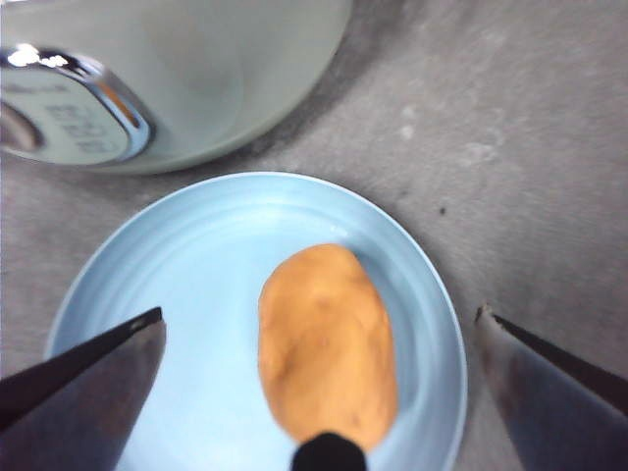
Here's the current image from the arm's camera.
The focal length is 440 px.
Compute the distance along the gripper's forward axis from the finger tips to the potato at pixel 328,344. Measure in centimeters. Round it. 3 cm.
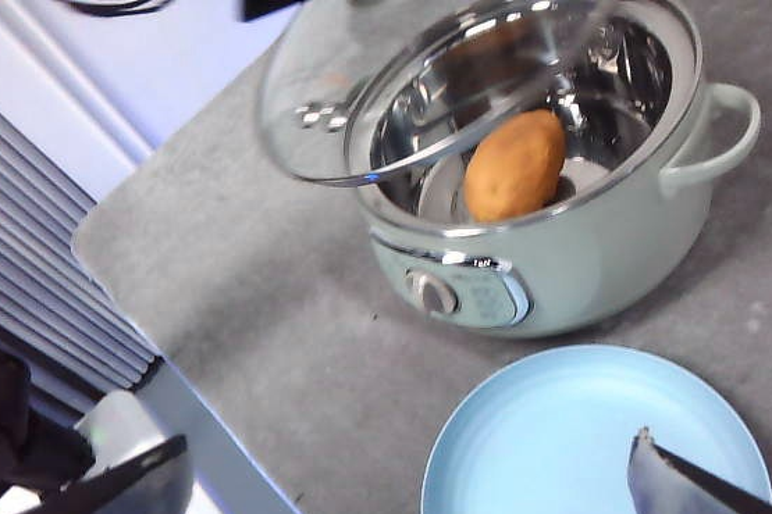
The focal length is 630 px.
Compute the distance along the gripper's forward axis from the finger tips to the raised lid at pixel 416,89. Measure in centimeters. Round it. 41 cm.
